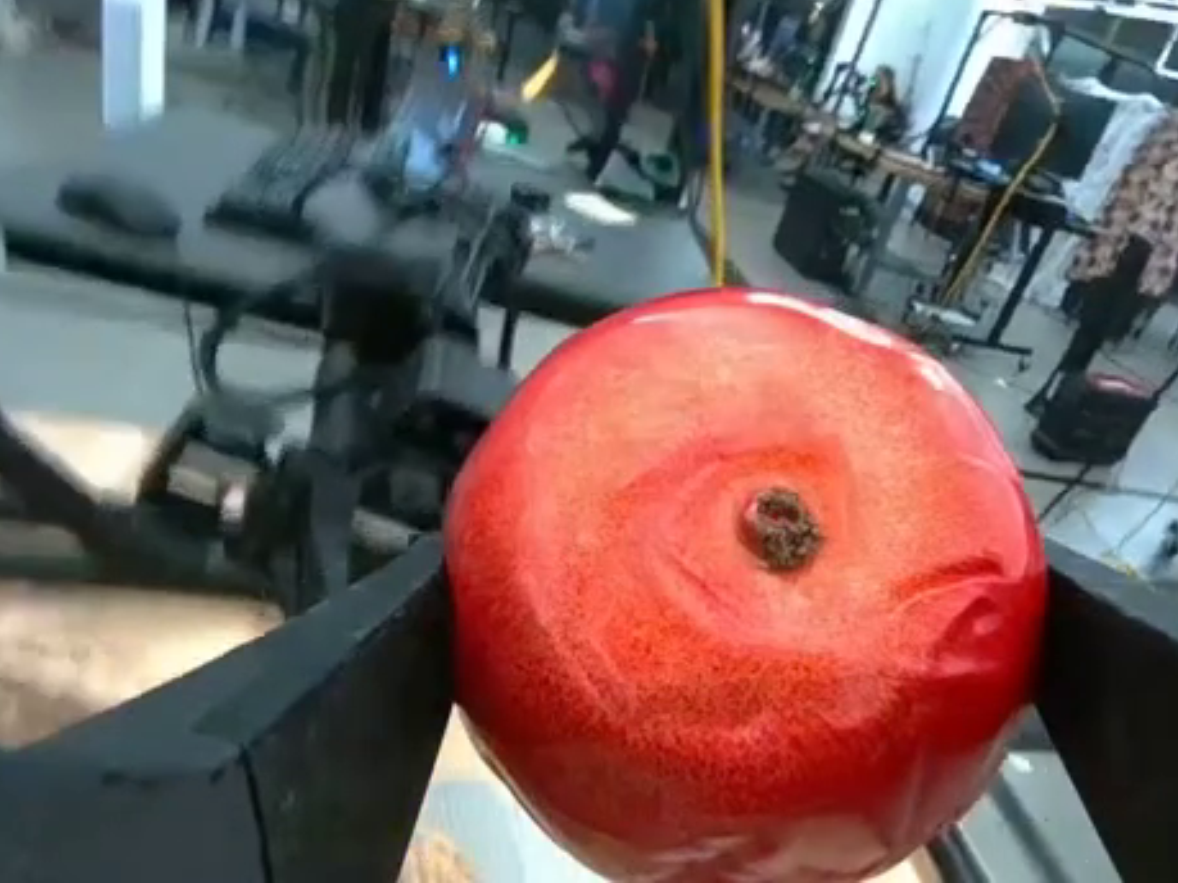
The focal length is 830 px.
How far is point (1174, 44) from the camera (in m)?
4.541
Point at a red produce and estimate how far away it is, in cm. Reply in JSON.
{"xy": [745, 563], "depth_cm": 8.4}
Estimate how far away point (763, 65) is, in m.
5.495
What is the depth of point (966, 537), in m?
0.087
